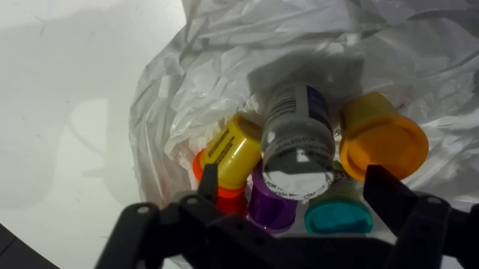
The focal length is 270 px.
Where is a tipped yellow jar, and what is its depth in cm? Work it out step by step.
Position in the image: (234, 149)
Opposite edges: (208, 143), (253, 168)
Apparent size = √((253 - 208)² + (168 - 143)²) = 51 px
Real size ≈ 4.1 cm
Distance = focal length × real size / apparent size = 270 × 4.1 / 51 = 21.7 cm
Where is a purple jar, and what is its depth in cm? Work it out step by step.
Position in the image: (271, 209)
Opposite edges: (252, 187), (289, 228)
Apparent size = √((289 - 252)² + (228 - 187)²) = 55 px
Real size ≈ 5.0 cm
Distance = focal length × real size / apparent size = 270 × 5.0 / 55 = 24.5 cm
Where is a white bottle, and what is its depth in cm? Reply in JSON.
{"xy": [299, 130], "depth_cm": 15.7}
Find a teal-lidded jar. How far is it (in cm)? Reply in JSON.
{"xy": [338, 216], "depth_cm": 21.1}
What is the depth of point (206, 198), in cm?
12.4
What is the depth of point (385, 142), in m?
0.17
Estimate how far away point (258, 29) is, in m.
0.14
